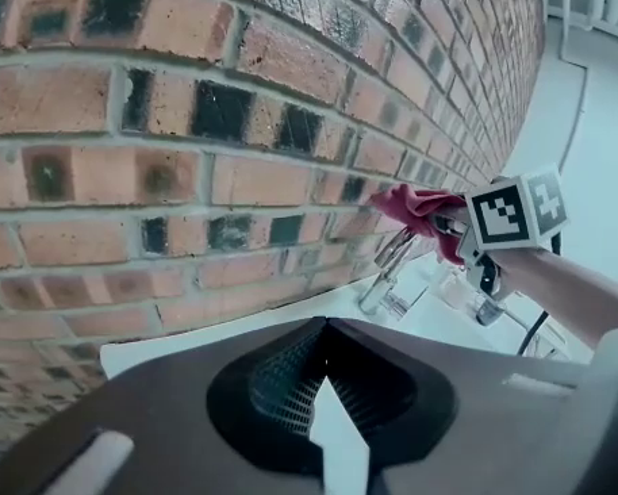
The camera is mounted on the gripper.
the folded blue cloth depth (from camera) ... no folded blue cloth in view
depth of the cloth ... 272 millimeters
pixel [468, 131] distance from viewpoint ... 391 millimeters
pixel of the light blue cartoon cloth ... not in the image
